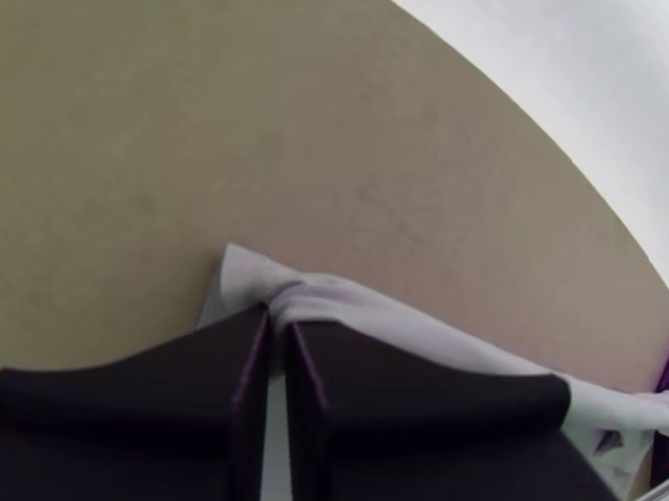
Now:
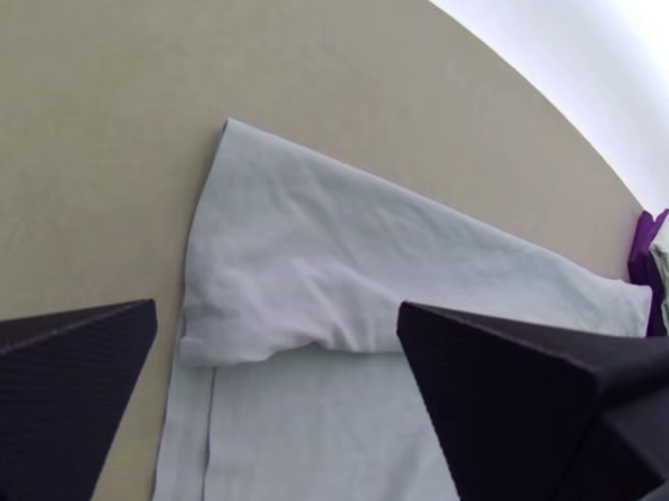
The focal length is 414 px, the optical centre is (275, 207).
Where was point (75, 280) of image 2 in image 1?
hidden
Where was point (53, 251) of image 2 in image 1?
out of view
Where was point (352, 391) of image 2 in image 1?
out of view
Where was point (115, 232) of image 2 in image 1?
hidden
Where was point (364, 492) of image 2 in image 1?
out of view
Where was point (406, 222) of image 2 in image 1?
hidden
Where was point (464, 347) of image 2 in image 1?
on the gripper
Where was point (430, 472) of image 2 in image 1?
out of view
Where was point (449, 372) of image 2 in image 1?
on the gripper
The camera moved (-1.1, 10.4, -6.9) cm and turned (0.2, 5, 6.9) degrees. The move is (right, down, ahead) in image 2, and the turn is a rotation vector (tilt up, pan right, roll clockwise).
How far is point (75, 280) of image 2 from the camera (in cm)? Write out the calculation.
Same point in image 1: hidden, so can't triangulate
Depth ≈ 19.2 cm
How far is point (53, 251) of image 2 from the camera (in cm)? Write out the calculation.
Same point in image 1: out of view, so can't triangulate
Depth ≈ 18.9 cm
